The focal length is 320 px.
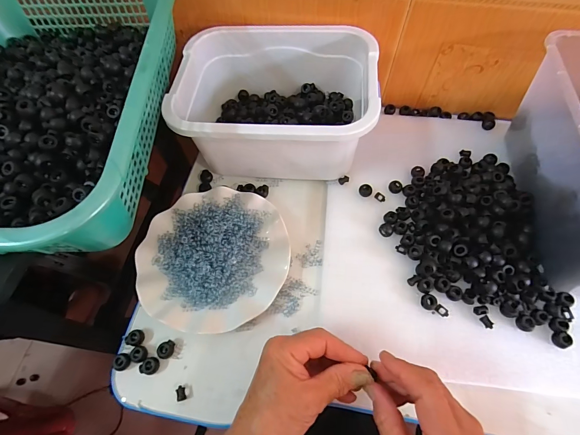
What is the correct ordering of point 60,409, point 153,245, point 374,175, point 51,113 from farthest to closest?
point 60,409 → point 374,175 → point 153,245 → point 51,113

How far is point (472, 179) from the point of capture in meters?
0.421

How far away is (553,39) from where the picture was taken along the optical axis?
0.368 m

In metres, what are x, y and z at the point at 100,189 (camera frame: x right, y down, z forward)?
(-0.137, -0.020, 0.228)

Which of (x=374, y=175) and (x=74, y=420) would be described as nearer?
(x=374, y=175)

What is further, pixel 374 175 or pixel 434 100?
pixel 434 100

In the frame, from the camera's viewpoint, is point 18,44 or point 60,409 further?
point 60,409

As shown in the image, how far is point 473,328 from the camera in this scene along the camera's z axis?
355 mm

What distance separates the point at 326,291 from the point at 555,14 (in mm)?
423

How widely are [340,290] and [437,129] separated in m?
0.307

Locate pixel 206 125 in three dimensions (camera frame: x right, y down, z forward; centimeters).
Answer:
(-9.3, -10.3, 35.4)

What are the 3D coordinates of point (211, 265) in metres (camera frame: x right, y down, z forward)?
(-0.094, 0.057, 0.376)

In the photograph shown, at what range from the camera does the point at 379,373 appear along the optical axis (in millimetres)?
286

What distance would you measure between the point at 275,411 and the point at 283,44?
441 mm

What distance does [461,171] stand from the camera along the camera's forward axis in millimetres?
425

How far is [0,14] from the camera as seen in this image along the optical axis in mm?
419

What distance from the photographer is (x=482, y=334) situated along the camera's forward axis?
0.351 m

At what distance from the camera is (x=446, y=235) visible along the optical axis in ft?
1.228

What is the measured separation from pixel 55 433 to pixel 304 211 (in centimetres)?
94.7

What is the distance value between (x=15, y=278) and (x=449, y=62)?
584mm

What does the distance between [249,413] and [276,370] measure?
0.037 metres

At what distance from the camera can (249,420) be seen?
24.8 centimetres

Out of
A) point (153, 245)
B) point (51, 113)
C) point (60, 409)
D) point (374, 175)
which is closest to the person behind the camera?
point (51, 113)
